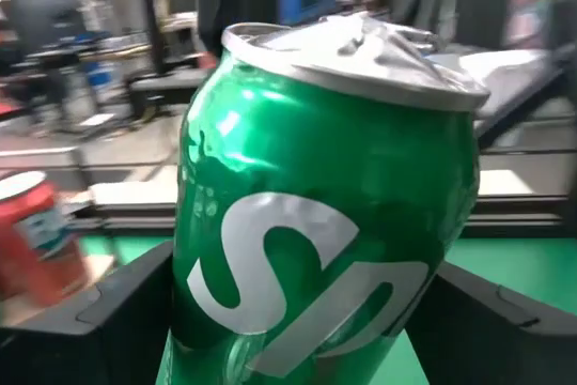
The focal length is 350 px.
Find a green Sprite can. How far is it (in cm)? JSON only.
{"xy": [329, 165], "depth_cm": 6.4}
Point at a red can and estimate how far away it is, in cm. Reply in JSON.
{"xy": [20, 218], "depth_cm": 29.0}
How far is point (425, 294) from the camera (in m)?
0.084
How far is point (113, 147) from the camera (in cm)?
359.7
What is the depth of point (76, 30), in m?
3.656
